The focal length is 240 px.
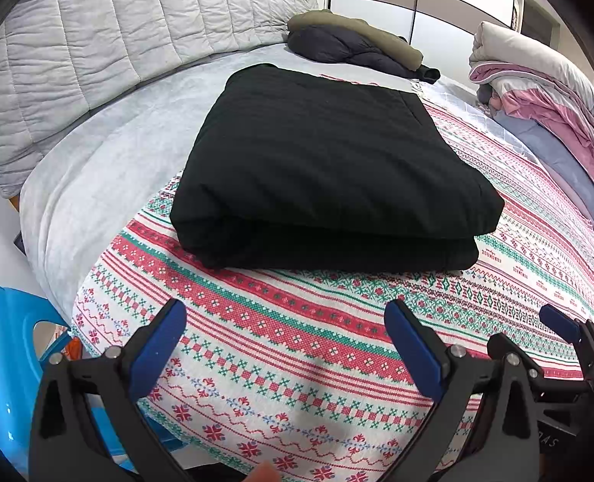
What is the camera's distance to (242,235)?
171 mm

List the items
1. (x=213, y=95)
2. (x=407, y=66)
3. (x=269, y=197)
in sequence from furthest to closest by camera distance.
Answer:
(x=407, y=66) → (x=213, y=95) → (x=269, y=197)

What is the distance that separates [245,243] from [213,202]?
0.147ft

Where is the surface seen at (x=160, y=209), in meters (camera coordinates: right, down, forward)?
(-0.142, -0.034, 0.216)

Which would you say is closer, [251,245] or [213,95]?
[251,245]

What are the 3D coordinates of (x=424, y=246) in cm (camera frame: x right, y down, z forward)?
(11.2, 0.4, 18.5)

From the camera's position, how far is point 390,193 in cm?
14.7

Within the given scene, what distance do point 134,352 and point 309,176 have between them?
5.20 inches

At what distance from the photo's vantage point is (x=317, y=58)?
2.106 ft

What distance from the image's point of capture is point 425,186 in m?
0.148

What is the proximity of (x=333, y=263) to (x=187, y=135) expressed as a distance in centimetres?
28.3

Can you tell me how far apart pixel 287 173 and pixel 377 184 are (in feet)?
0.195

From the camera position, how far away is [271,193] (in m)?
0.142

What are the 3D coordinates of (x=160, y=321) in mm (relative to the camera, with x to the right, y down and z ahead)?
(-58, 35, 85)

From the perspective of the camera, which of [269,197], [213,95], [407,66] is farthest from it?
[407,66]

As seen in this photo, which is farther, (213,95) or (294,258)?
(213,95)

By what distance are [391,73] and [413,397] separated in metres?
0.924

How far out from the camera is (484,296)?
18.0 centimetres

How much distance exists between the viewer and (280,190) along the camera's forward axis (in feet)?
0.467

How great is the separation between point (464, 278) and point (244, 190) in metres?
0.219

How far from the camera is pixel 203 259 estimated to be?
178 millimetres

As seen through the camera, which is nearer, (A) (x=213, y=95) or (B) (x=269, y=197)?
(B) (x=269, y=197)

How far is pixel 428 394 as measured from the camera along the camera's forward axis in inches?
2.53
